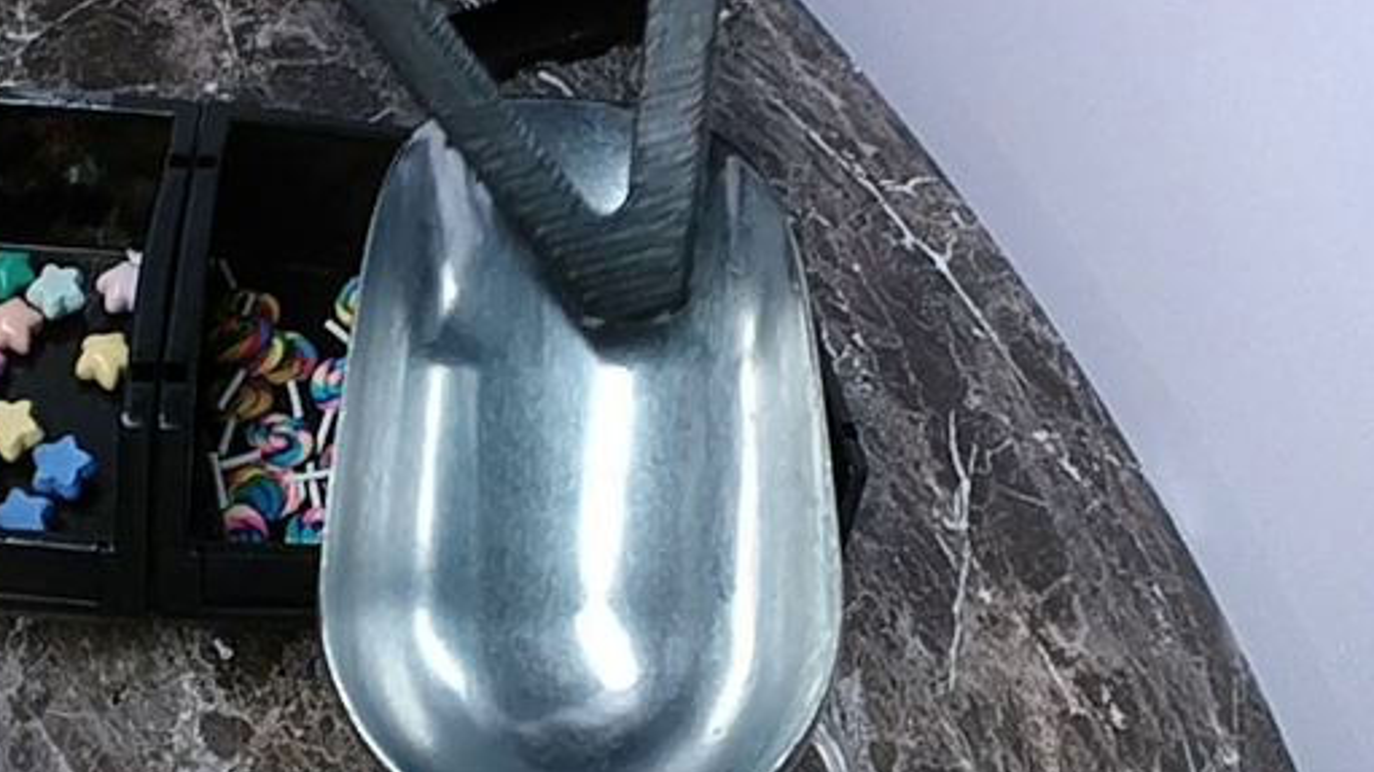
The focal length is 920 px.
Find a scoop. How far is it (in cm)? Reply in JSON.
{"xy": [579, 585], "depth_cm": 12.5}
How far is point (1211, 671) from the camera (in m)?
0.472
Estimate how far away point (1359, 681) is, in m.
0.446
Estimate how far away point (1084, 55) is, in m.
0.551
